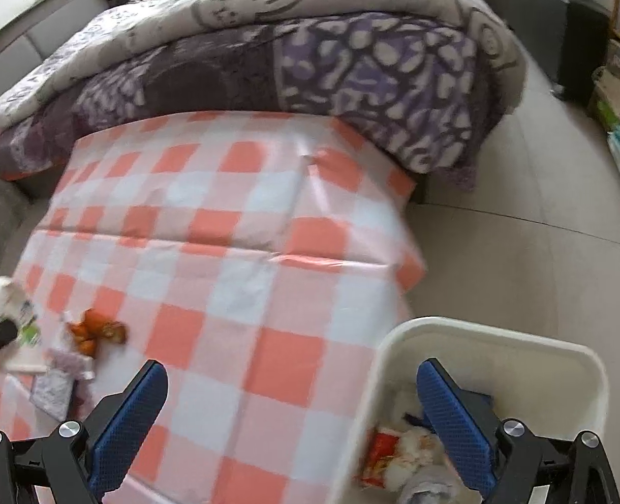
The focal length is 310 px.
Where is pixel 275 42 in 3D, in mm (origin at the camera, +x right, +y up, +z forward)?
(-45, 307, 383)

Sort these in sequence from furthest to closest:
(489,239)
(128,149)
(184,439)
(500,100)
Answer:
1. (489,239)
2. (128,149)
3. (500,100)
4. (184,439)

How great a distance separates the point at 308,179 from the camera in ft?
1.105

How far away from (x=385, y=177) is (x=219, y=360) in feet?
1.082

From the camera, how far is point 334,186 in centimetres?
33.4

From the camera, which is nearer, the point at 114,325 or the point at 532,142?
the point at 114,325

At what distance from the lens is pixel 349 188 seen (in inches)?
13.27

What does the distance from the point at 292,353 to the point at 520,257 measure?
20.02 inches

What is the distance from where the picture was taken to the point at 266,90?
0.423 metres

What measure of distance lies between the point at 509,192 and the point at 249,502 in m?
0.718

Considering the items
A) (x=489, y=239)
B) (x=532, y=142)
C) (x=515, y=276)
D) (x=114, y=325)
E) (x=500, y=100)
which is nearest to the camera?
(x=114, y=325)

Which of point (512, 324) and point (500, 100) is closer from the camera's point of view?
point (500, 100)

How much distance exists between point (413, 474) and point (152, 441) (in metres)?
0.328

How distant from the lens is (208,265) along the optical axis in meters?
0.300

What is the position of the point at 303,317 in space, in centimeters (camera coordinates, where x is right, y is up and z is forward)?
(-0.5, -5.3, 25.4)

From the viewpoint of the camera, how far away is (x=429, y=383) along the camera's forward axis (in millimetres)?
101

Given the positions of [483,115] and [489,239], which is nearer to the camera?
[483,115]

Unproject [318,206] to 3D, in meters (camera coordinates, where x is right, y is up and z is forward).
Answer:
(0.009, 0.046, 0.314)

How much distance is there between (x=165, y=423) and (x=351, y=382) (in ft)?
0.552

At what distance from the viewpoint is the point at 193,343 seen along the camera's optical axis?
0.261 meters

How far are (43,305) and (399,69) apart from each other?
0.591 metres

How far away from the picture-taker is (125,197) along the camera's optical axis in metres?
0.382

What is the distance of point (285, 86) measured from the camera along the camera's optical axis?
412 mm
